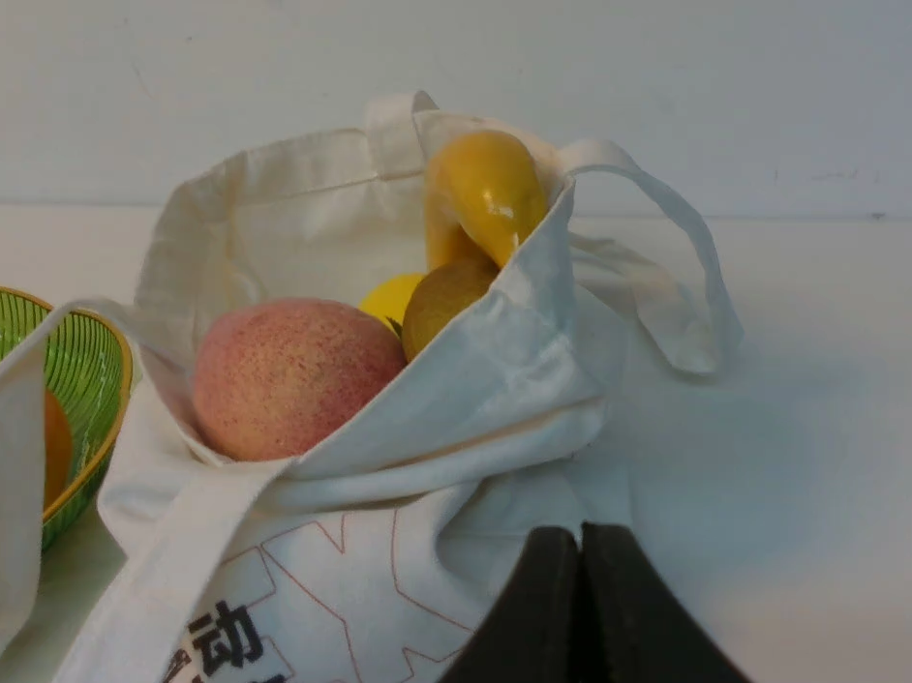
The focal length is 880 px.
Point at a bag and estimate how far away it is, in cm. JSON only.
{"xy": [306, 583], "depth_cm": 23.9}
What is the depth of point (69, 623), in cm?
32.0
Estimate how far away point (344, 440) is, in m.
0.25
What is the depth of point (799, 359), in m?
0.44
